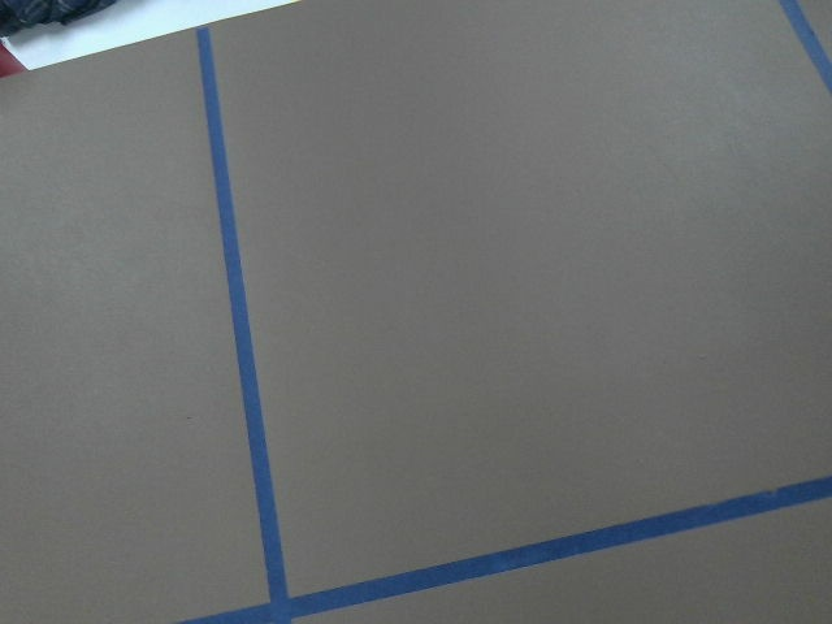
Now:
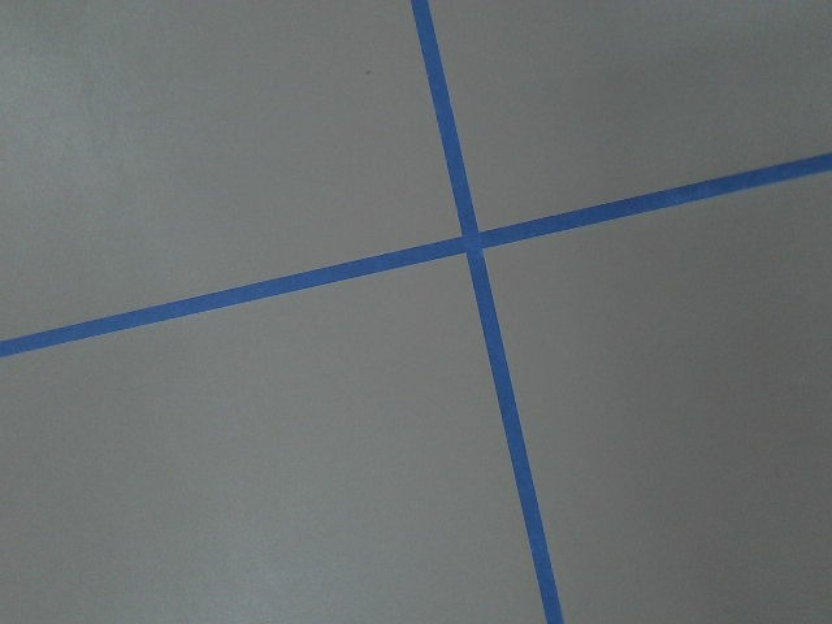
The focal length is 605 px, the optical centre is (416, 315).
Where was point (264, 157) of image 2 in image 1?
[74, 506]
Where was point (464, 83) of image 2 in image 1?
[284, 432]
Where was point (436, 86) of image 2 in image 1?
[255, 435]
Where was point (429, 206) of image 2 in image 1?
[238, 565]
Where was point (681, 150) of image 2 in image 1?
[506, 508]
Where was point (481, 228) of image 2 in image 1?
[292, 593]
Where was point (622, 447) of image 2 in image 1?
out of view
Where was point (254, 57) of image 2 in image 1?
[81, 402]
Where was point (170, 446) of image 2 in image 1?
out of view
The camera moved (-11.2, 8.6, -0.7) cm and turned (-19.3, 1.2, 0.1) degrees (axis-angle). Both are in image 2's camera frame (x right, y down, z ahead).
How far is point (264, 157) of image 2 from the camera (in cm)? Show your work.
Same point in image 1: (74, 506)
Lens distortion: small
Corrected for the turn = (74, 506) rotated by (19.3, -1.2, -0.1) degrees = (74, 298)
Parallax in x = 74 - 264 = -190 px
Pixels from centre = 74 - 416 = -342 px
Depth = (focal length * move right - pixels from centre * move ahead) / parallax = (605 * (-11.2) - (-342) * (-0.7)) / (-190) = (-6776 - 239.4) / (-190) = -7015.4 / (-190) = 36.9 cm
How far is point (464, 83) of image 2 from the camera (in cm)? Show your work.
Same point in image 1: (284, 432)
Lens distortion: small
Corrected for the turn = (284, 432) rotated by (19.3, -1.2, -0.1) degrees = (272, 226)
Parallax in x = 272 - 464 = -192 px
Pixels from centre = 272 - 416 = -144 px
Depth = (focal length * move right - pixels from centre * move ahead) / parallax = (605 * (-11.2) - (-144) * (-0.7)) / (-192) = (-6776 - 100.8) / (-192) = -6876.8 / (-192) = 35.8 cm
